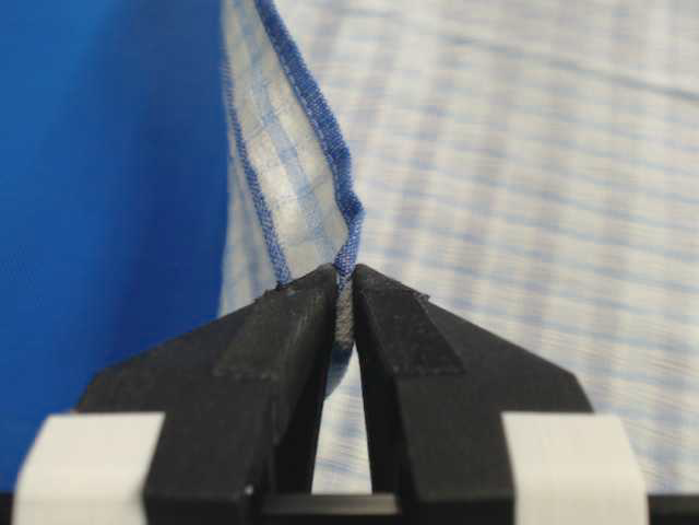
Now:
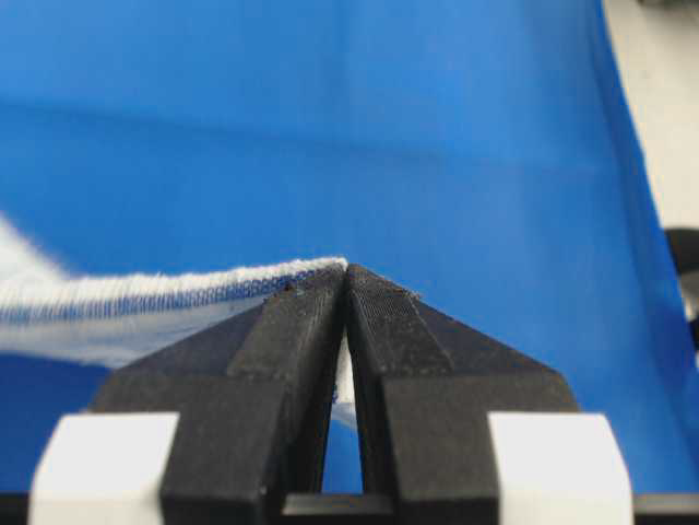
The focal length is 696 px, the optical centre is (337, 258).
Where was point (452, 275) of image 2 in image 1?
out of view
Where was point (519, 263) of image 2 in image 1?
out of view
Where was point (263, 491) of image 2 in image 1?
on the gripper
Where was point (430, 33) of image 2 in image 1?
out of view
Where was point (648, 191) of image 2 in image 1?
out of view
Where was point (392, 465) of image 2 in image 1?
on the gripper
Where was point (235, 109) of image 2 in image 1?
out of view
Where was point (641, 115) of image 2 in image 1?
out of view
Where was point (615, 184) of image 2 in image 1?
out of view
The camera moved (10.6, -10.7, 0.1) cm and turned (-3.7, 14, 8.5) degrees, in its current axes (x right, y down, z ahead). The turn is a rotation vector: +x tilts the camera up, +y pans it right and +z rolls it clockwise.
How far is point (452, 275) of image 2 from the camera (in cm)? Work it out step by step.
Match in image 1: out of view, so can't triangulate
Depth ≈ 35.1 cm
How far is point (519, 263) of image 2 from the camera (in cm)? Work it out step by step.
Match in image 1: out of view, so can't triangulate
Depth ≈ 36.4 cm
